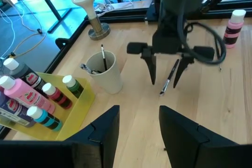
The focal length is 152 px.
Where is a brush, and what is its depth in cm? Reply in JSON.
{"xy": [170, 77], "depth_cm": 42.5}
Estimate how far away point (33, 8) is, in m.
3.58
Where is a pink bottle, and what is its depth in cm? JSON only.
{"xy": [234, 28], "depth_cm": 38.3}
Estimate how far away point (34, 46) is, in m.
2.56
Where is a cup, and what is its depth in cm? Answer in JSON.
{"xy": [105, 72], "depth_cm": 35.8}
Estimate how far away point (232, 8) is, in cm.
51.6
